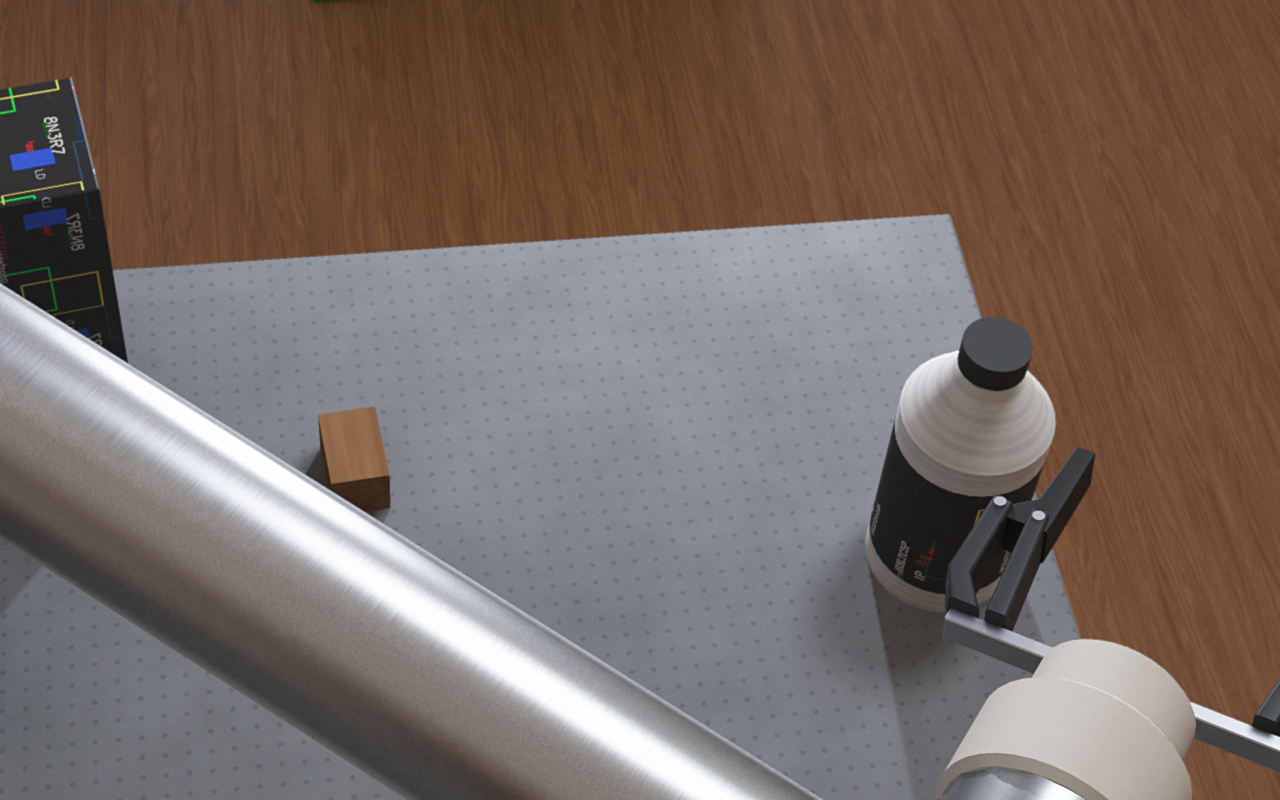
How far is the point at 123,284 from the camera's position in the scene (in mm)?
1186

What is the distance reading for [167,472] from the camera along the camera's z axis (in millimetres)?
720

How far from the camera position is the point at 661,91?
2.599m

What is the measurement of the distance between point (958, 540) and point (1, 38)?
180.4cm

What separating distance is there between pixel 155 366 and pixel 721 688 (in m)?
0.324

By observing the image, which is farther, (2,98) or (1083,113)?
(1083,113)

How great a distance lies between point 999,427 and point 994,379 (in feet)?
0.084

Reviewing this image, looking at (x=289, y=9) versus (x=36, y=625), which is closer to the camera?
(x=36, y=625)

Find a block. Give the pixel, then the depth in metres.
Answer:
(355, 458), 1.097 metres

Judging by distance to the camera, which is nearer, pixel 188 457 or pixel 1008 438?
pixel 188 457

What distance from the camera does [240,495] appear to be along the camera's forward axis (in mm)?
722

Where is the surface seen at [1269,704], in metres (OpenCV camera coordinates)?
(0.209, 0.101, 0.783)

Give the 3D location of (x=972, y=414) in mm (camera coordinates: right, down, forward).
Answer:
(142, 6, 1006)

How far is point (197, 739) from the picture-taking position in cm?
103.0

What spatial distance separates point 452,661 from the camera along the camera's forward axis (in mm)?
706

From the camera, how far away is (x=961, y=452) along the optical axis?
3.317 ft

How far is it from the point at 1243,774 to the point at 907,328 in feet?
3.490

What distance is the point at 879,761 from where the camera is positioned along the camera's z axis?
3.433 feet
